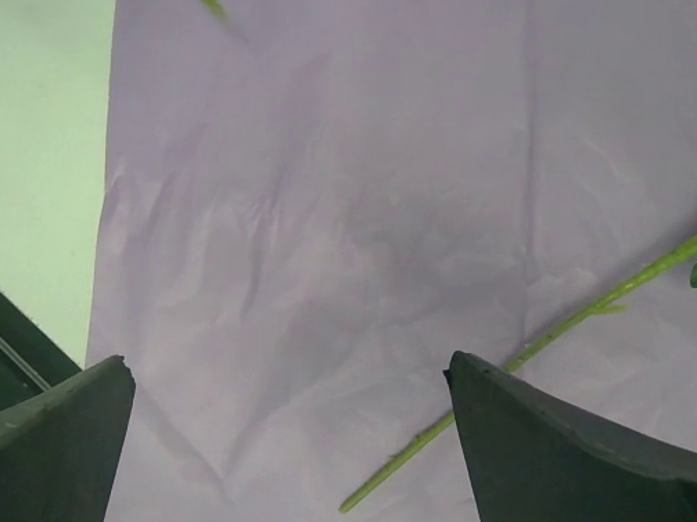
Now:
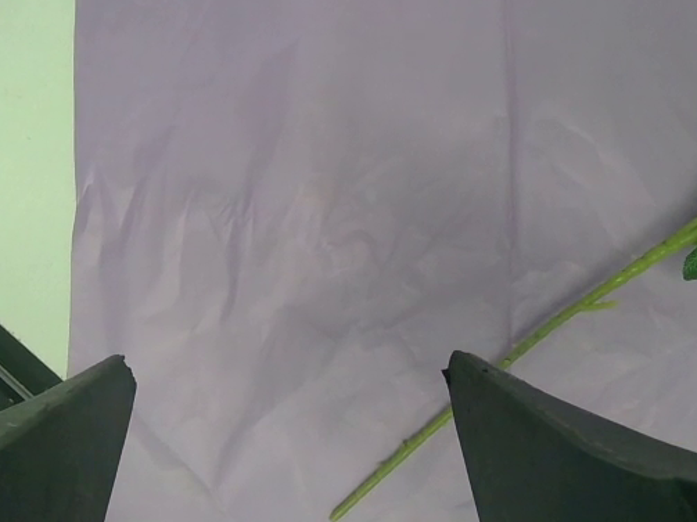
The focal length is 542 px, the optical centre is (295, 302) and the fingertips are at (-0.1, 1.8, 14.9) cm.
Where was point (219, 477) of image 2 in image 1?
[231, 466]
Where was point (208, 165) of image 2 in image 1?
[237, 163]
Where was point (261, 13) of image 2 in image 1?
[295, 22]
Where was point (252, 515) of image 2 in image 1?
[262, 506]
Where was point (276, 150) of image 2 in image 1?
[304, 152]
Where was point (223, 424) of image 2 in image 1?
[238, 414]
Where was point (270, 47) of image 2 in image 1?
[303, 55]
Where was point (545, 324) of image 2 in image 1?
[557, 326]
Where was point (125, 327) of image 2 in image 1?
[146, 316]
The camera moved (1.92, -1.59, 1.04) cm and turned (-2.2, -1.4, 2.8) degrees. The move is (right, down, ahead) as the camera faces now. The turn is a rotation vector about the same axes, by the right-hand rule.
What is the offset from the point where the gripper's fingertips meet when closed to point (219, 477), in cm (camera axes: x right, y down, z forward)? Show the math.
Match in image 1: (231, 466)
Lens distortion: small
Corrected for the turn = (231, 466) rotated by (2.2, 1.4, -2.8) degrees = (252, 446)
Disparity in x = 252 - 219 = 33 px
Pixels from centre = 252 - 295 = -43 px
Depth = (focal length * move right - pixels from centre * move ahead) / disparity = (542 * 1.92 - (-43) * 1.04) / 33 = (1040.64 - (-44.72)) / 33 = 1085.36 / 33 = 32.9 cm
Right of the camera = (x - centre x) * depth / focal length = (219 - 295) * 32.9 / 542 = -4.6 cm
Down from the camera = (y - centre y) * depth / focal length = (477 - 302) * 32.9 / 542 = 10.6 cm
Offset = (right, down, depth) - fingertips = (-4.6, 10.6, 32.9) - (-0.1, 1.8, 14.9) = (-4.5, 8.8, 18.0) cm
If I closed now, would that point be between the fingertips? no
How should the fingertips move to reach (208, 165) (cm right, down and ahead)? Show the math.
Match in image 1: (237, 163)
Lens distortion: small
Corrected for the turn = (237, 163) rotated by (2.2, 1.4, -2.8) degrees = (243, 144)
Disparity in x = 243 - 208 = 35 px
Pixels from centre = 243 - 295 = -52 px
Depth = (focal length * move right - pixels from centre * move ahead) / disparity = (542 * 1.92 - (-52) * 1.04) / 35 = (1040.64 - (-54.08)) / 35 = 1094.72 / 35 = 31.3 cm
Right of the camera = (x - centre x) * depth / focal length = (208 - 295) * 31.3 / 542 = -5.0 cm
Down from the camera = (y - centre y) * depth / focal length = (165 - 302) * 31.3 / 542 = -7.9 cm
Offset = (right, down, depth) - fingertips = (-5.0, -7.9, 31.3) - (-0.1, 1.8, 14.9) = (-4.9, -9.7, 16.4) cm
If I closed now, would that point be between the fingertips? no
